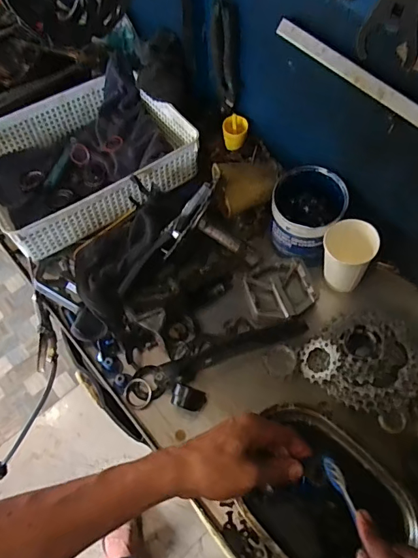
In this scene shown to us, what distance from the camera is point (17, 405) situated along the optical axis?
57.40 inches

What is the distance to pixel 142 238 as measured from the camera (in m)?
0.636

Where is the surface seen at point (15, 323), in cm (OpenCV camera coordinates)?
(-67.8, 15.4, 154.5)

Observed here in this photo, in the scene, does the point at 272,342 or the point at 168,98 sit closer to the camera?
the point at 272,342

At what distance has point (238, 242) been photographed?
65.3 centimetres

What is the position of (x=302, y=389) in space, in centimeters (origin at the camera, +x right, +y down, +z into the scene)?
(12.2, 14.4, 57.7)

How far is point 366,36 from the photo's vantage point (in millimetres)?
437

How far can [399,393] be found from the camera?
0.544 m

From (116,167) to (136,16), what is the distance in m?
0.260

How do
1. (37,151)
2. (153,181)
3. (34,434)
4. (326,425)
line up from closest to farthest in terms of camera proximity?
(326,425) → (153,181) → (37,151) → (34,434)

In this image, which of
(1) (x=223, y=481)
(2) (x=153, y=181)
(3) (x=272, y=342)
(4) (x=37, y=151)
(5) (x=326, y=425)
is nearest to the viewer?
(1) (x=223, y=481)

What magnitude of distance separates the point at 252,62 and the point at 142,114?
23.9 cm

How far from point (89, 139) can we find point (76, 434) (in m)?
1.017

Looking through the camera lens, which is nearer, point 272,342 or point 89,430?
point 272,342

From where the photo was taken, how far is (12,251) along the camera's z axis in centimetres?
70.5

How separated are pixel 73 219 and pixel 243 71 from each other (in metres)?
0.332

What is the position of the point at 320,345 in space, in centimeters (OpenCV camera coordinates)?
(14.8, 8.8, 58.5)

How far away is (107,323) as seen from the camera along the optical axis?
60.6cm

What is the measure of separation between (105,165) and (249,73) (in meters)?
0.276

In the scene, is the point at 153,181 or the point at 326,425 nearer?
the point at 326,425

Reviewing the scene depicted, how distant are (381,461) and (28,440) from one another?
1168 millimetres

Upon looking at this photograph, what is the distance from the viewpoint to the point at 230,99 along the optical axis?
2.324 ft

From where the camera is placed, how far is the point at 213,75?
0.699m
